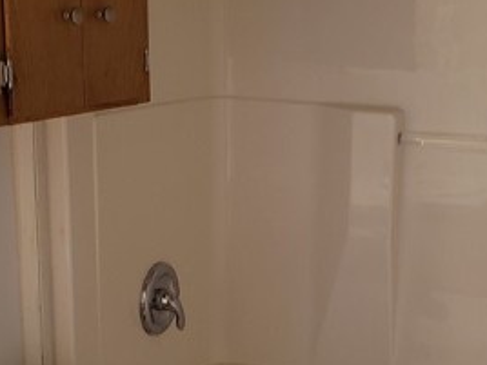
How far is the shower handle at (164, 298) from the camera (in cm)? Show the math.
Edges: (152, 264), (165, 333)
Physical size ≈ 16.8 cm
Size in pixels = √((165 - 152)² + (333 - 264)²) = 70 px
Focal length ≈ 1050 px
Depth = focal length · physical size / size in pixels = 1050 · 16.8 / 70 = 252.0 cm
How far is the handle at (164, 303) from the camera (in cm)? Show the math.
Edges: (153, 264), (165, 333)
Physical size ≈ 16.9 cm
Size in pixels = √((165 - 153)² + (333 - 264)²) = 70 px
Depth = focal length · physical size / size in pixels = 1050 · 16.9 / 70 = 253.5 cm
